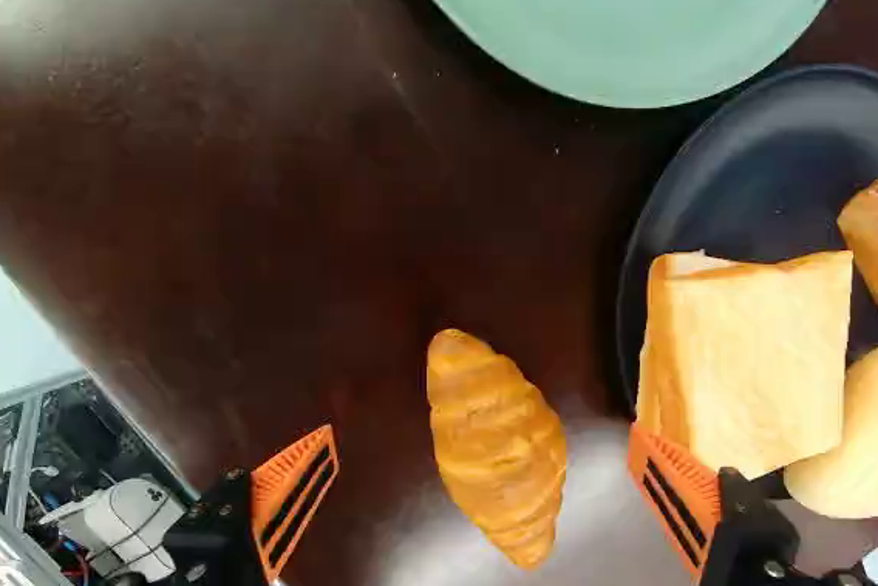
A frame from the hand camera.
(1) Would the horizontal pixel coordinate of the centre be larger than that of the black plate at (756,189)?
Solution: no
(2) Which border of the frame, left or right, lies nearest the green plate at (606,31)?
Solution: right
(3) If the photo were rotated 360 degrees, which side would the green plate at (606,31) end up on, right or left?
Solution: right
